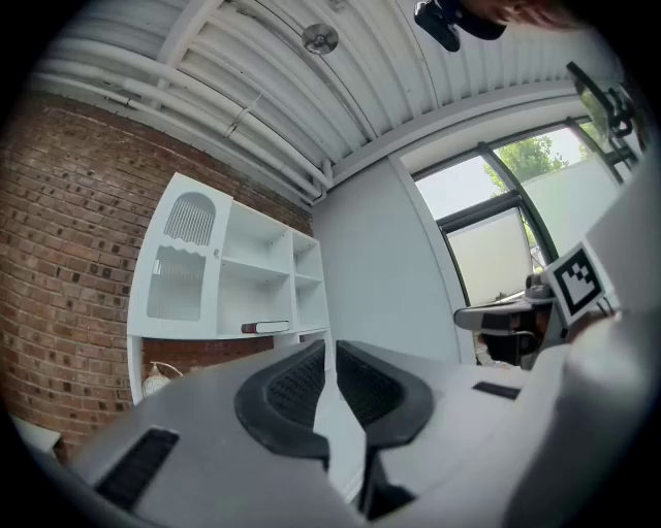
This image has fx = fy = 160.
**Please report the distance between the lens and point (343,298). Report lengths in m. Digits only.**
1.382

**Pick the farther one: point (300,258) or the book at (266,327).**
point (300,258)

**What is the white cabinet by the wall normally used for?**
It is used for storing and displaying things on its shelves.

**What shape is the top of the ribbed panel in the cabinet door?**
A rounded arch

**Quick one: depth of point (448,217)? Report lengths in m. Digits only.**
1.209

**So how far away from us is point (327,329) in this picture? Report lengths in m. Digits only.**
0.999

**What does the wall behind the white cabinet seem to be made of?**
It seems to be made of reddish-brown bricks.

